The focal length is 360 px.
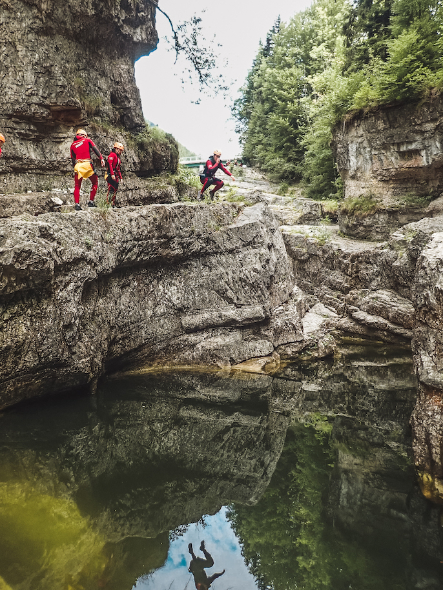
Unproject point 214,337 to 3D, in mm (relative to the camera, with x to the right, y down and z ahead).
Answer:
(-234, 1376, 11575)

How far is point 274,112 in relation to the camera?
30.0m

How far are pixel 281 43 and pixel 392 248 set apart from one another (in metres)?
27.2

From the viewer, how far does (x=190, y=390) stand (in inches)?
386

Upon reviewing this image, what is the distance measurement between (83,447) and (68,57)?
12495mm

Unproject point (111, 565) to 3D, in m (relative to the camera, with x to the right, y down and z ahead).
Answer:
(-1.33, 3.28, 4.38)

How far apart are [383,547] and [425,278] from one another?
4.12m

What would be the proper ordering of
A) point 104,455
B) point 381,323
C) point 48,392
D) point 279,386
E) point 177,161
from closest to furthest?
1. point 104,455
2. point 48,392
3. point 279,386
4. point 381,323
5. point 177,161

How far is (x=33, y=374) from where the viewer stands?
26.2 feet

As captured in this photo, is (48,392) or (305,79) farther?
(305,79)

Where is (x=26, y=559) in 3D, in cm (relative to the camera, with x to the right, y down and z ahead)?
(-225, 306, 420)

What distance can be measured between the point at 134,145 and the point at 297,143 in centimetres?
1788

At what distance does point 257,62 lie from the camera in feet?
114

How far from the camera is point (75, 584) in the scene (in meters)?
3.99

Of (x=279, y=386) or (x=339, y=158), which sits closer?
(x=279, y=386)

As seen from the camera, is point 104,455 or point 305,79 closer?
point 104,455

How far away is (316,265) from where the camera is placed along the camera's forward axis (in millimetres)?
16555

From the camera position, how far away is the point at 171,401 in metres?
9.15

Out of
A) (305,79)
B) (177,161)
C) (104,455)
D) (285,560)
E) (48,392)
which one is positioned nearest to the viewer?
(285,560)

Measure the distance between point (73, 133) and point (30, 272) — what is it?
23.3ft

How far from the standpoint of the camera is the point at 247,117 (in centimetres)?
3616

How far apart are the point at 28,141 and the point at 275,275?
9.10m

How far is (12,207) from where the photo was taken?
9.48 m
